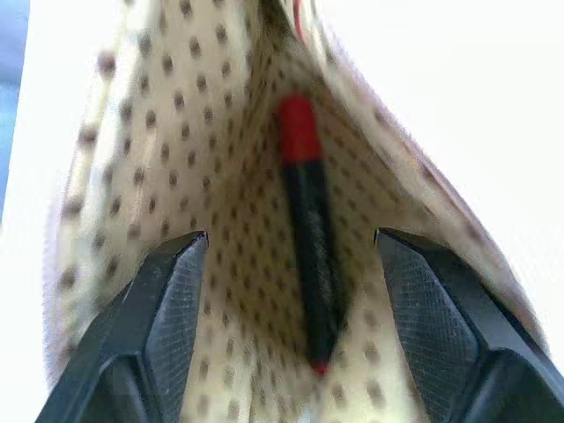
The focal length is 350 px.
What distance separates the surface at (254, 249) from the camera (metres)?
Somewhere near 0.130 m.
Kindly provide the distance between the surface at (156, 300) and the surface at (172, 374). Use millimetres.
Roughly 15 mm in a straight line.
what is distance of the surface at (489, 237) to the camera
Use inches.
Roughly 2.4 in.
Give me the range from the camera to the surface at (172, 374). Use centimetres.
6.3 cm, roughly.
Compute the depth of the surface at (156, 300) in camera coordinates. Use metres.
0.060 m, roughly.
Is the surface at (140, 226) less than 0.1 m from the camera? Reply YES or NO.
YES.
